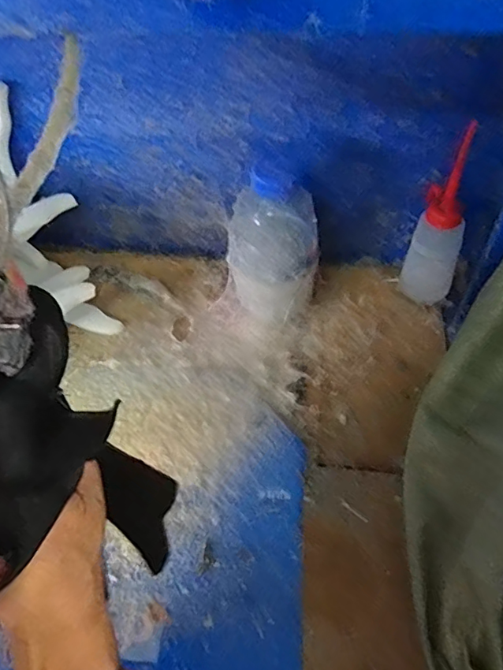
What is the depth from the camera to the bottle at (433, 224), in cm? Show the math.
Edge pixels: (473, 119), (419, 303)
Real size parallel to the image plane ≈ 18.7 cm
Size in pixels = √((473 - 419)² + (303 - 119)²) = 192 px
Focal length ≈ 510 px
Depth = focal length × real size / size in pixels = 510 × 18.7 / 192 = 49.7 cm
